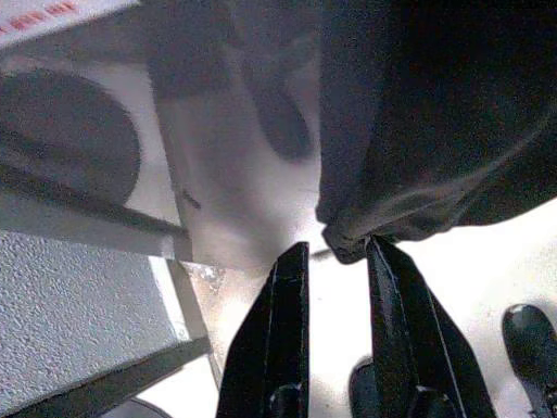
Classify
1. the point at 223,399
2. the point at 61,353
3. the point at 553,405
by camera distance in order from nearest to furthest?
1. the point at 223,399
2. the point at 61,353
3. the point at 553,405

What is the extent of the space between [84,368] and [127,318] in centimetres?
10.1

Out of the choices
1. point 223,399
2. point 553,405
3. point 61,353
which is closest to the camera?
point 223,399

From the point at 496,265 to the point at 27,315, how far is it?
0.575 meters

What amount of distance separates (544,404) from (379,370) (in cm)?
61.9

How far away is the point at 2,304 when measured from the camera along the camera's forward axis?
27.8 centimetres

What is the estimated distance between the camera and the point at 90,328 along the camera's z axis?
368mm

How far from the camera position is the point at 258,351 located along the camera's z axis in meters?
0.076

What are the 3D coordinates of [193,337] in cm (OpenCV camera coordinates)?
(-11.4, 17.1, 58.6)

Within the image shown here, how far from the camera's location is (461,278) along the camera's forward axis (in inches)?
23.52

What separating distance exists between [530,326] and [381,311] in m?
0.612

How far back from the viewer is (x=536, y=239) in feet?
2.043

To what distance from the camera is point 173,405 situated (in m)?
0.667

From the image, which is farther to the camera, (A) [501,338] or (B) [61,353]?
(A) [501,338]

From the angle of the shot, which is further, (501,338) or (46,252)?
(501,338)

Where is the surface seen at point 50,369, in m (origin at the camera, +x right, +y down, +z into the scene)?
(-0.159, 0.112, 0.304)

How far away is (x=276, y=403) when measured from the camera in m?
0.069

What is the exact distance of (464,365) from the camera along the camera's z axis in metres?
0.072

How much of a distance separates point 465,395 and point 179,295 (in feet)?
1.846

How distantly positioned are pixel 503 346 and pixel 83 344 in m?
0.538

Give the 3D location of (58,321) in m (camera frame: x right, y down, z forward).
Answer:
(-0.166, 0.085, 0.329)

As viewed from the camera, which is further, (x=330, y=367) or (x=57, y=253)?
(x=330, y=367)

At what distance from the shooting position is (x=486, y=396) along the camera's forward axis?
2.67 inches
